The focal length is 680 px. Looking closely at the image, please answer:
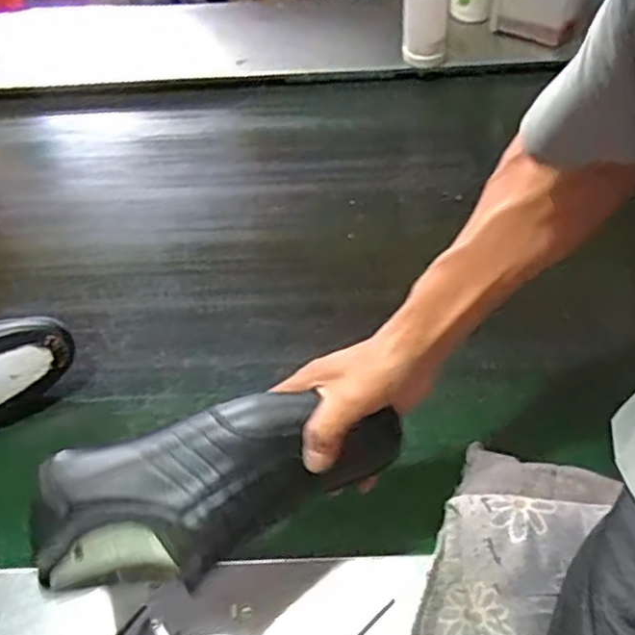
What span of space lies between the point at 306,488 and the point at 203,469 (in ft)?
0.27

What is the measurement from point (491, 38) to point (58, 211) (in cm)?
75.5

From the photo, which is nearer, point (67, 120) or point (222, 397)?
point (222, 397)

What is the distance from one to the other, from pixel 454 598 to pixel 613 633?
14.7 centimetres

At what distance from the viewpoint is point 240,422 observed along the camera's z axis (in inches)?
20.80

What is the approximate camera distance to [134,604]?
60.1 cm

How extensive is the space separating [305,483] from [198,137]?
67.4 centimetres

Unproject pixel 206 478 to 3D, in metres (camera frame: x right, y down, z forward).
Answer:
(-0.082, 0.121, 0.509)

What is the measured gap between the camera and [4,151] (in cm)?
109.3

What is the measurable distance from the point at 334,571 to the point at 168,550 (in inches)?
7.23

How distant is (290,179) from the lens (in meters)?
0.99

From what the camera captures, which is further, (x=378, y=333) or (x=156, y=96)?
(x=156, y=96)

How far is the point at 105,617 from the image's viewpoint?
599 millimetres

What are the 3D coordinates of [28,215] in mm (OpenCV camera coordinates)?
(-395, -137, 991)

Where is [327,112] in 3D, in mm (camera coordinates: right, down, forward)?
(18, -313, 1077)

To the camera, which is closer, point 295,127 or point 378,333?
point 378,333

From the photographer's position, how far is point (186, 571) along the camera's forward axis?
48.7 cm

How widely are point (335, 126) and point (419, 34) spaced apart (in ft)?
0.60

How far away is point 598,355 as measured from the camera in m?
0.72

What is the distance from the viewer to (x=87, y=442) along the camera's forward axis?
0.76m

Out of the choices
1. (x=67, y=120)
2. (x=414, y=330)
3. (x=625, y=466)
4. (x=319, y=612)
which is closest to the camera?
(x=625, y=466)

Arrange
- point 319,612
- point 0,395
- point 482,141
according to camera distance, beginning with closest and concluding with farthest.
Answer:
1. point 319,612
2. point 0,395
3. point 482,141

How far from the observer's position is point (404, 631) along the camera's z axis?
561 millimetres
